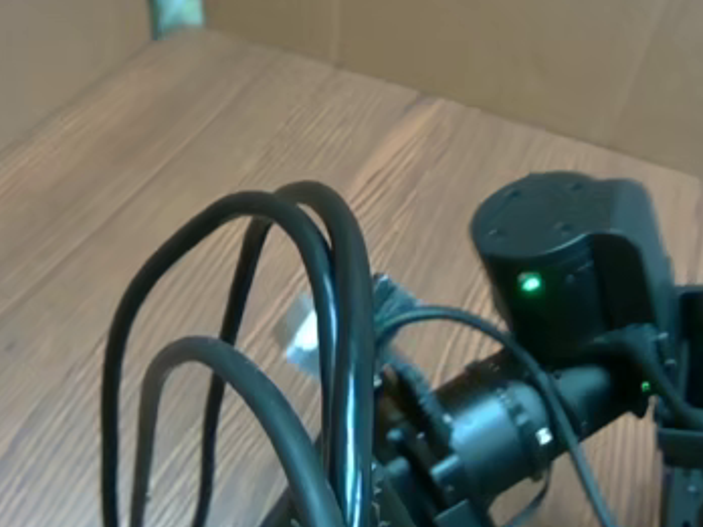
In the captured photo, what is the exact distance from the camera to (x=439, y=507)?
0.268m

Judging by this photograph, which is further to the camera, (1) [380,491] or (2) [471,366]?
(2) [471,366]

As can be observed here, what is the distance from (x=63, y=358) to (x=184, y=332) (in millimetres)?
104

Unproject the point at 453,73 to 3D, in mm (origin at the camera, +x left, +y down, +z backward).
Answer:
(-134, -250, -868)

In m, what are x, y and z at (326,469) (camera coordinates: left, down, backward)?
(0.003, 0.027, -0.085)

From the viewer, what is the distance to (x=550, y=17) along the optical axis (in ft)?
2.541

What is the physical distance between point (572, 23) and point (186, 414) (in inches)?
24.02

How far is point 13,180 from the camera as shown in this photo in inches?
28.11

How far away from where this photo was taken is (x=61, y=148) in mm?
759

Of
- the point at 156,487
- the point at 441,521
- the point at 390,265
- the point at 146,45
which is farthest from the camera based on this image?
the point at 146,45

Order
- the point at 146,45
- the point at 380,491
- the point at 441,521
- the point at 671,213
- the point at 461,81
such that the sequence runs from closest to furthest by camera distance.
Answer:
the point at 380,491 → the point at 441,521 → the point at 671,213 → the point at 461,81 → the point at 146,45

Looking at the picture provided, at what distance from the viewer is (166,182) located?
0.732 meters

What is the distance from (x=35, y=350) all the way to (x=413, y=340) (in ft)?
1.099

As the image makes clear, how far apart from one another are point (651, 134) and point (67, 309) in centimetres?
69.7

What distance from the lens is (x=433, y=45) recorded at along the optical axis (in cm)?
85.5

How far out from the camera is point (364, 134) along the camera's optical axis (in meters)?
0.826

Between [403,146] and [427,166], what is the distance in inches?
1.83

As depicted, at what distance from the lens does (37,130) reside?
779 millimetres

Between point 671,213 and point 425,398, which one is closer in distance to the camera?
point 425,398

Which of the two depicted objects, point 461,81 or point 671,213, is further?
point 461,81

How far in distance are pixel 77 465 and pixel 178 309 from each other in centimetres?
16.5

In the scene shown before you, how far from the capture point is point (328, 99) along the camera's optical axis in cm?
87.3

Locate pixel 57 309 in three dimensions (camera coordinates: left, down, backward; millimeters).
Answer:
(270, 43, -601)
